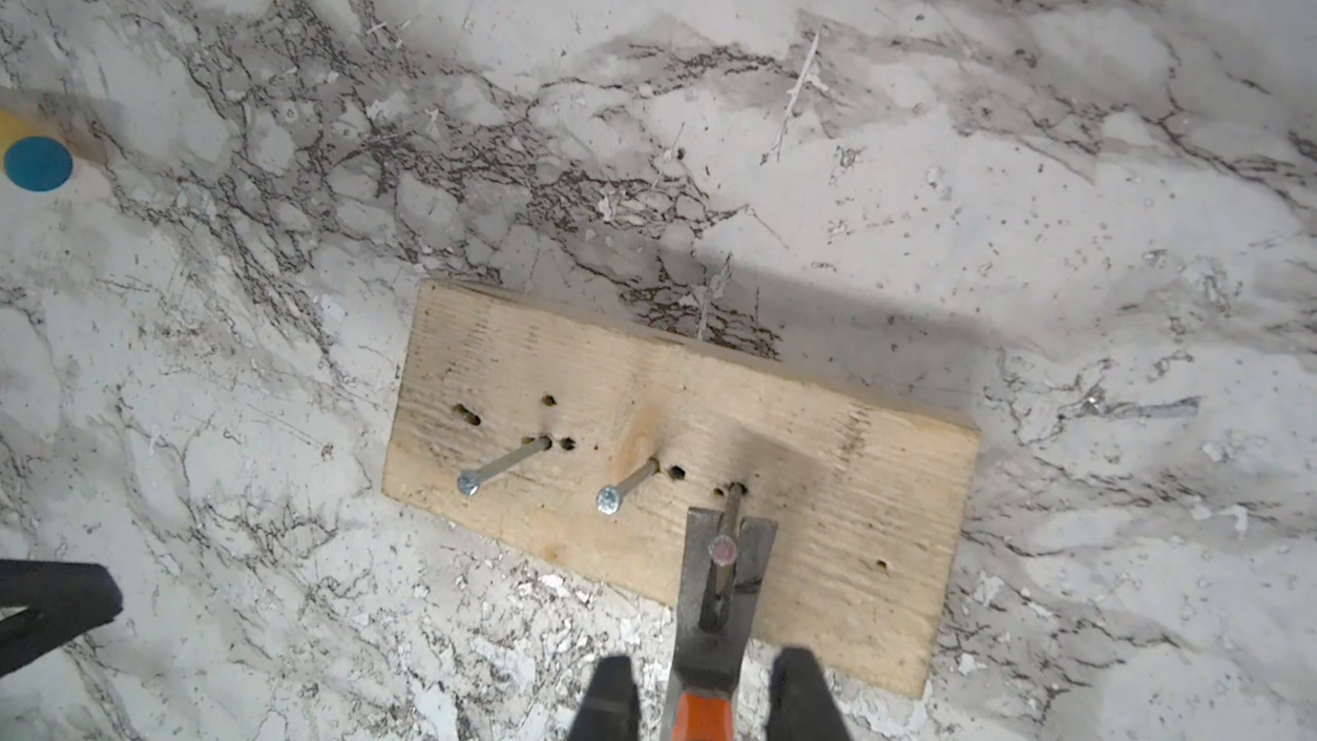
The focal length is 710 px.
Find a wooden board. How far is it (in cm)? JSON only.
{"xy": [852, 465], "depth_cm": 21.8}
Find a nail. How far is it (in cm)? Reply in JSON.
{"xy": [474, 477], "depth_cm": 20.3}
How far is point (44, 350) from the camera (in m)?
0.374
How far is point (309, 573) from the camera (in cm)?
32.4
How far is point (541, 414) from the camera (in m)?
0.249
